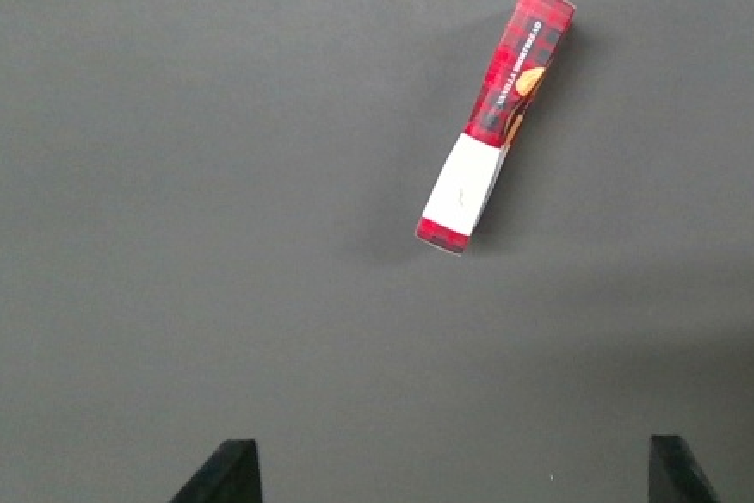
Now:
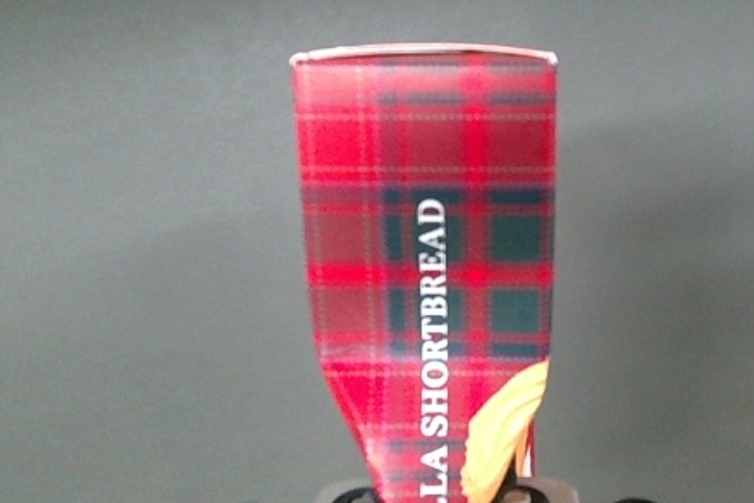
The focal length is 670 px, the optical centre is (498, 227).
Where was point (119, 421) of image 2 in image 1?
[306, 143]
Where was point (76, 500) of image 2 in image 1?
[265, 203]
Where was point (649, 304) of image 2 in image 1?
[718, 94]
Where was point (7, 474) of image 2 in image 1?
[217, 177]
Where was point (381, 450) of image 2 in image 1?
moved
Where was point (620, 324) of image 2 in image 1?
[694, 108]
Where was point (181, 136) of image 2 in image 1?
out of view
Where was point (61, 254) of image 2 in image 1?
[283, 6]
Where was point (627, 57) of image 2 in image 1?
out of view
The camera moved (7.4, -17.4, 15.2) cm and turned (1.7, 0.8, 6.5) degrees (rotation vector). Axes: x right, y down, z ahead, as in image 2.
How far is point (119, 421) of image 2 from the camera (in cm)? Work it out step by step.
In image 1: (306, 143)
Lens distortion: small
Corrected for the turn = (306, 143) rotated by (-1.7, -0.8, -6.5) degrees = (289, 186)
Parallax in y = 186 − 421 = -235 px
Pixels from centre = 186 − 227 = -41 px
Depth = (focal length × move down − pixels from centre × move ahead) / parallax = (670 × (-17.4) − (-41) × 15.2) / (-235) = (-11658 − (-623.2)) / (-235) = -11034.8 / (-235) = 47.0 cm
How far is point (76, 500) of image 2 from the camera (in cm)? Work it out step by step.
In image 1: (265, 203)
Lens distortion: small
Corrected for the turn = (265, 203) rotated by (-1.7, -0.8, -6.5) degrees = (254, 250)
Parallax in y = 250 − 500 = -250 px
Pixels from centre = 250 − 227 = 23 px
Depth = (focal length × move down − pixels from centre × move ahead) / parallax = (670 × (-17.4) − 23 × 15.2) / (-250) = (-11658 − 349.6) / (-250) = -12007.6 / (-250) = 48.0 cm
